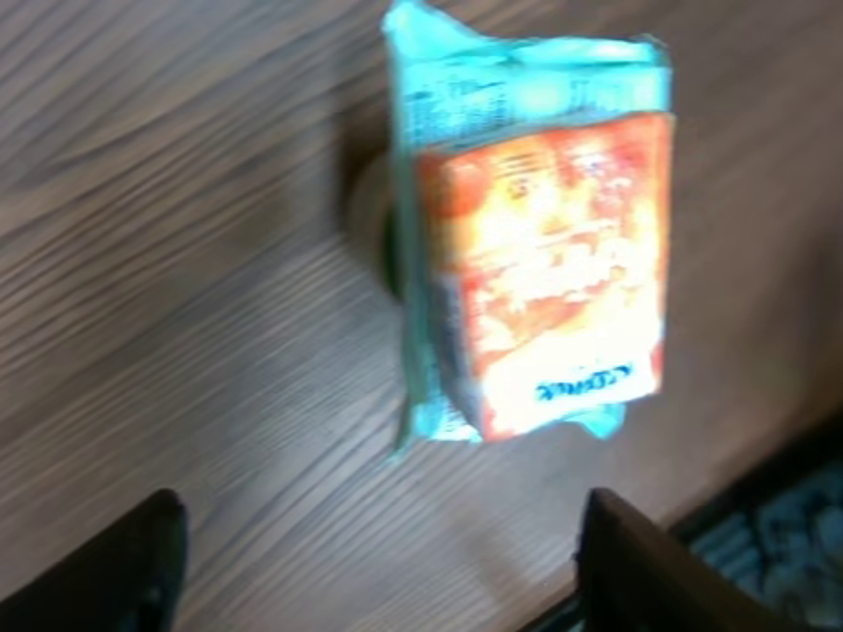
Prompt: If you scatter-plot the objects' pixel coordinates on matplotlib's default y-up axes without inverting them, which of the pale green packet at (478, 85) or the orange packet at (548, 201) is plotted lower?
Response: The pale green packet.

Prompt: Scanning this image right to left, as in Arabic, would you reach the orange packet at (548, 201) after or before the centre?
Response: Before.

